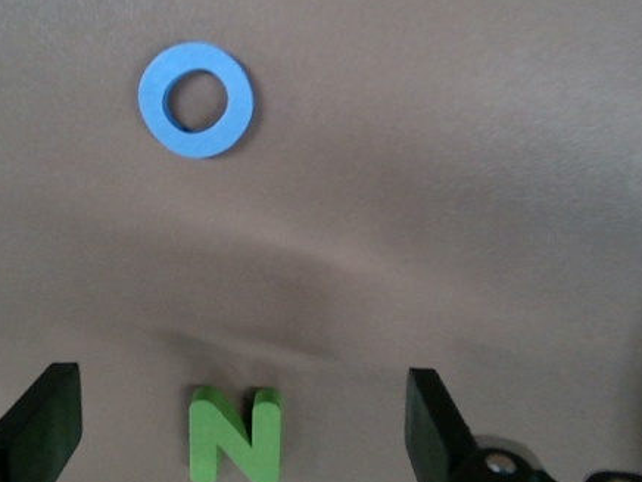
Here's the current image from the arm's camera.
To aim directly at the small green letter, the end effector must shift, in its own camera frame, down.
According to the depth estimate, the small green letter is 7.3 in from the camera.
